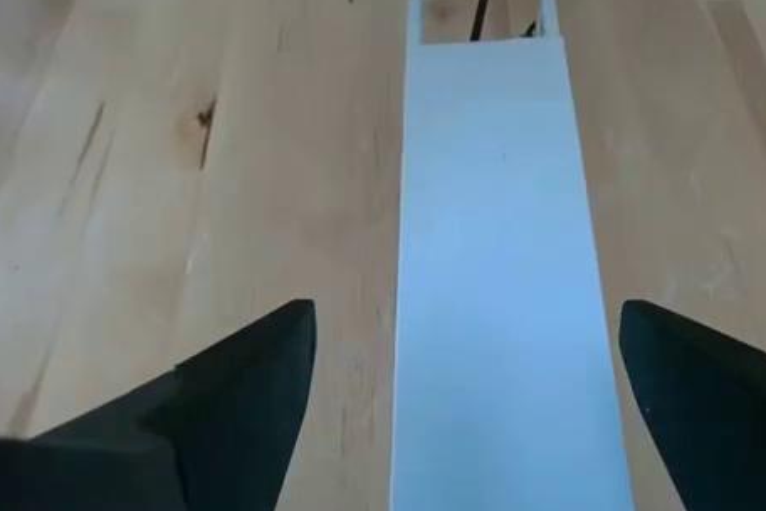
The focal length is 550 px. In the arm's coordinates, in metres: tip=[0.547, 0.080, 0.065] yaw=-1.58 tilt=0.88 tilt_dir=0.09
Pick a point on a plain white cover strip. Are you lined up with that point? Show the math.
Plain white cover strip: at (509, 458)
Spot straight below the gripper: (479, 364)
Error right in the image ≈ 0.005 m
Error up in the image ≈ -0.020 m
Image right, in the arm's axes = (cos(yaw), sin(yaw)) = (cos(-1.58), sin(-1.58)) = (-0.009, -1.000)
Image up, in the arm's axes = (-sin(yaw), cos(yaw)) = (1.000, -0.009)
Move = error right × image right + error up × image up = 0.005 × (-0.009, -1.000) + (-0.020) × (1.000, -0.009) = (-0.020, -0.005) m
Goal = tip + move = (0.547, 0.080) + (-0.020, -0.005) = (0.527, 0.075) m
Distance to move = √((-0.020)² + (-0.005)²) = 0.021 m
Lined up (within 0.02 m)? 0.021 ≥ 0.02, so no
